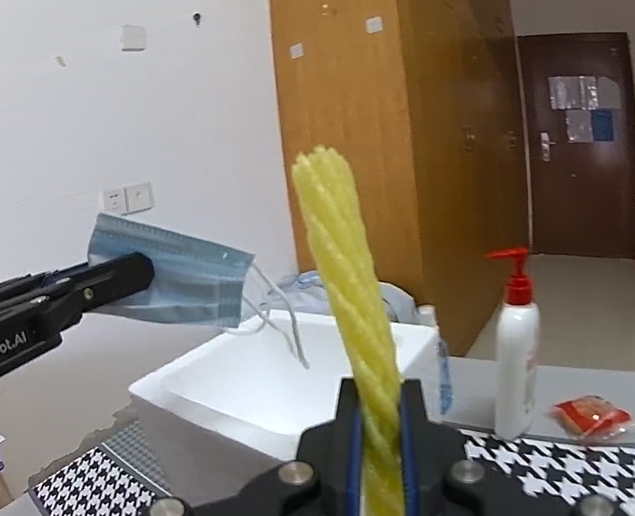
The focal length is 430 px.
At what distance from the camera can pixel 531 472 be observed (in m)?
0.324

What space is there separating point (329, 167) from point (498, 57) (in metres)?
3.093

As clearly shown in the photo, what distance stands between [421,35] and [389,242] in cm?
84.5

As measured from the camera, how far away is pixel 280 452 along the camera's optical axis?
200 millimetres

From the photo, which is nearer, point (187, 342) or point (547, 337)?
point (187, 342)

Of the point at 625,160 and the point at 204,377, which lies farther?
the point at 625,160

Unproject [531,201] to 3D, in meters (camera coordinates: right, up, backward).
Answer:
(1.916, 0.537, -3.462)

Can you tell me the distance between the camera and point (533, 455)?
0.348 metres

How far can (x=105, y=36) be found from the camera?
1.070m

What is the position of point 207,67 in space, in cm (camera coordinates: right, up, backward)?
(-42.2, 69.4, -140.8)

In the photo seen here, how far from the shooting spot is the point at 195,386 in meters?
0.321

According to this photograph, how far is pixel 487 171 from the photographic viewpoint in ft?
7.391

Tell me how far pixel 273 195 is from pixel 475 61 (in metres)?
1.400

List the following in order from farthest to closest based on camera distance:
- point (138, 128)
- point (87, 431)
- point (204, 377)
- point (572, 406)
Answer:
point (138, 128) > point (87, 431) > point (572, 406) > point (204, 377)

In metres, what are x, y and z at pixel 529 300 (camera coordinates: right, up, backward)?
(0.199, -0.038, -0.361)

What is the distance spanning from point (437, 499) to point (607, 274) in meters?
3.487

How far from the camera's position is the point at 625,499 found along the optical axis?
25.0 centimetres

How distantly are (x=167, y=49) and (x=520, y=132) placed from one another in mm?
2985

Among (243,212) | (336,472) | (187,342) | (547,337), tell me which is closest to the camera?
(336,472)

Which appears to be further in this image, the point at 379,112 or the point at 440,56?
the point at 440,56

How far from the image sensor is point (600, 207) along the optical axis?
308.0cm

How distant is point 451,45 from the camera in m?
1.756

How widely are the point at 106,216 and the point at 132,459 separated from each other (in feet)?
1.289
